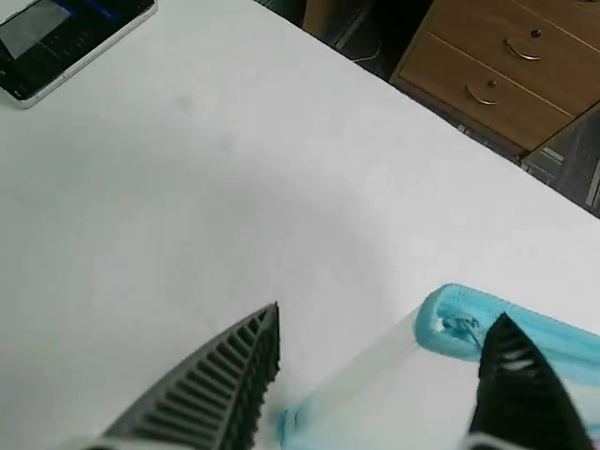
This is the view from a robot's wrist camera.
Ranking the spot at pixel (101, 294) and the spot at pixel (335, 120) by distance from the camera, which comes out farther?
spot at pixel (335, 120)

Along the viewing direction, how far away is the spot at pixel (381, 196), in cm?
36.2

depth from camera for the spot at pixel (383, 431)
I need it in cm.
32.4

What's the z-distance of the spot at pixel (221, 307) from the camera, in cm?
32.0

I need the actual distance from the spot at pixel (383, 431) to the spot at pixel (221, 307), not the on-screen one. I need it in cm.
15.4

